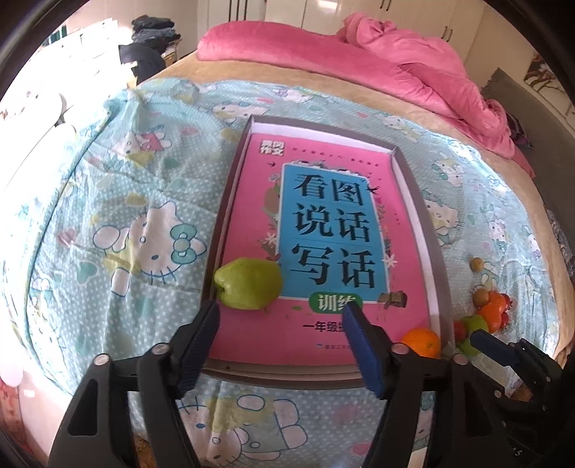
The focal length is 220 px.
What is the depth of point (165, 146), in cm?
25.3
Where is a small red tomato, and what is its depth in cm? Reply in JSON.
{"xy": [460, 332], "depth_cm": 17.6}
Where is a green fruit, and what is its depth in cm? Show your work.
Pixel: (248, 283)
Edges: (215, 283), (282, 283)
Size in pixels = 282 - 215 = 67 px
Physical size ~ 4.9 cm
Distance from the camera = focal length * physical size / size in pixels = 220 * 4.9 / 67 = 16.1 cm
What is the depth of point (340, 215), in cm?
23.3
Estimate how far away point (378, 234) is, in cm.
22.9
